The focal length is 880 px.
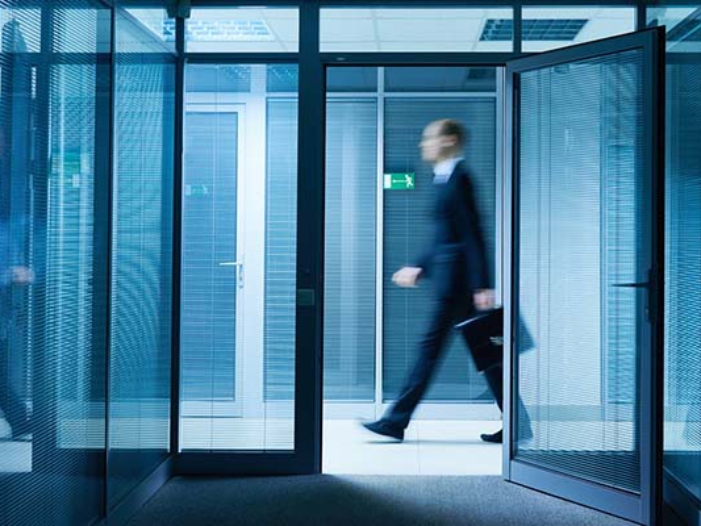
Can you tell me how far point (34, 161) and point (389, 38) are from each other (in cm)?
218

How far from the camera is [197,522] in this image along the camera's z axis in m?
3.52

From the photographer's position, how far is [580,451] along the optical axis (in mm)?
3937

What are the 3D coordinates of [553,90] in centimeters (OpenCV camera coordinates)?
(93, -80, 408)

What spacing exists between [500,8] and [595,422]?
2.00 meters

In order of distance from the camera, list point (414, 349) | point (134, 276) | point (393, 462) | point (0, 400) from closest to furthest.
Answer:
point (0, 400) < point (134, 276) < point (393, 462) < point (414, 349)

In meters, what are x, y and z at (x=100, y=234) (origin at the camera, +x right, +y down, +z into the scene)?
(-0.93, -0.11, 3.30)

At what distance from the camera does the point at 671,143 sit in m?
3.90

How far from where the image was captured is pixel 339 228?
5.58 m

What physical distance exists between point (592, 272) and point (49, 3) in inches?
98.6

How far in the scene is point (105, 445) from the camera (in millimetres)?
3355

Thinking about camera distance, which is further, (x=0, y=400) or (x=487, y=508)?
(x=487, y=508)

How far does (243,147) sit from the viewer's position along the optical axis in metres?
4.34

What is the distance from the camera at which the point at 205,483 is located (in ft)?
13.7

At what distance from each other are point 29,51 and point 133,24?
45.7 inches

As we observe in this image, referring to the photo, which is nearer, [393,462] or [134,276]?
[134,276]

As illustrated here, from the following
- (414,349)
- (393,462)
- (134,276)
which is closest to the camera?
(134,276)

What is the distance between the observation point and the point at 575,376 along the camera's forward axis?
399 cm

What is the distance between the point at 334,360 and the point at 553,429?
189 centimetres

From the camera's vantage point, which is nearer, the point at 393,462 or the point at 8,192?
the point at 8,192

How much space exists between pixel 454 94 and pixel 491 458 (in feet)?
7.35

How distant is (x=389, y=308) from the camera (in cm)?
563

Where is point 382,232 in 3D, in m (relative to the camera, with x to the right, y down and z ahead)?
(0.20, -0.19, 5.57)
